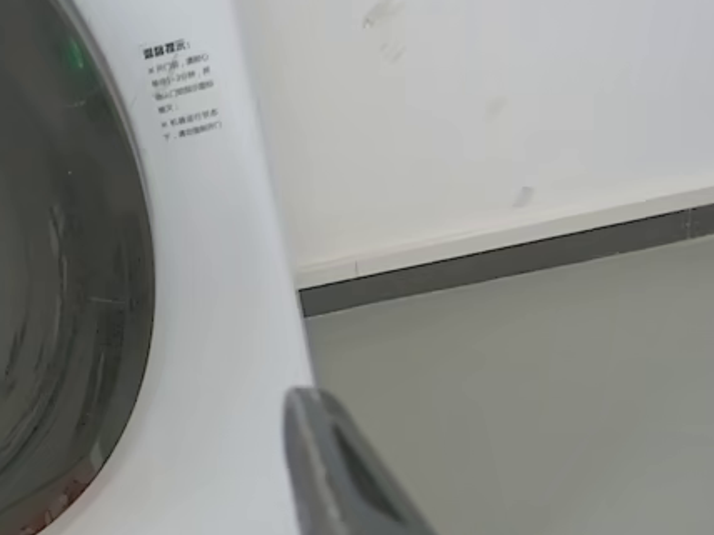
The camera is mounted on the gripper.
> Give me the range from the camera to pixel 456,220. Tell me briefly.
Close to 1.12 m.
> Give me the range from the camera to pixel 362,374. Tell me briefly.
Close to 1.03 m.
> Give me the range from the camera to pixel 594,314. Tell me briefly.
Close to 1.07 m.
